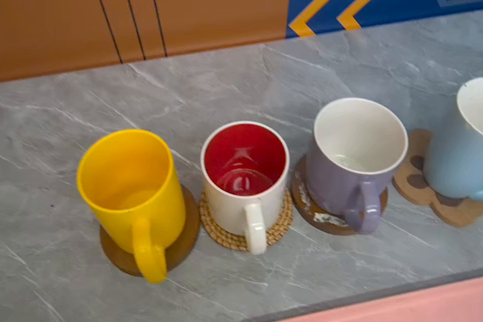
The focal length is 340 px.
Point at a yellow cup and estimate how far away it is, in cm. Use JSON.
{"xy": [129, 184], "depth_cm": 35.5}
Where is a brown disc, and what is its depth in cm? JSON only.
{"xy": [176, 253], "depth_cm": 35.7}
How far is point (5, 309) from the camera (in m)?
0.342
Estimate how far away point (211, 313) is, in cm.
33.6
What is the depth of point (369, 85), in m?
0.495
